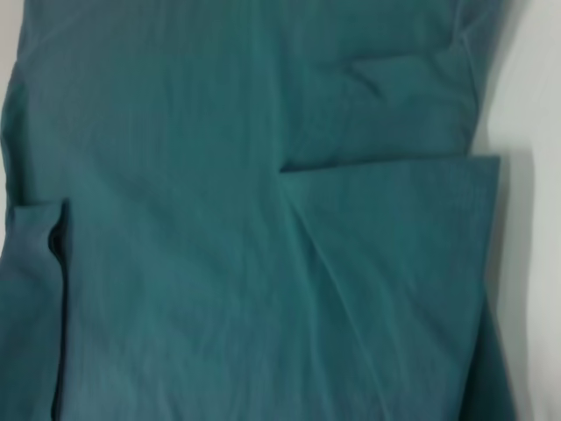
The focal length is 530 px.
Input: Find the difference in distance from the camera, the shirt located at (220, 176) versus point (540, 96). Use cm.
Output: 11.9 cm
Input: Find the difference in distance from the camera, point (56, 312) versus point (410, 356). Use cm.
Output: 20.3 cm
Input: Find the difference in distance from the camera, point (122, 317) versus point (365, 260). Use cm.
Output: 12.5 cm
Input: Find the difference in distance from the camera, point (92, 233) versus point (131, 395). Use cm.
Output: 7.2 cm
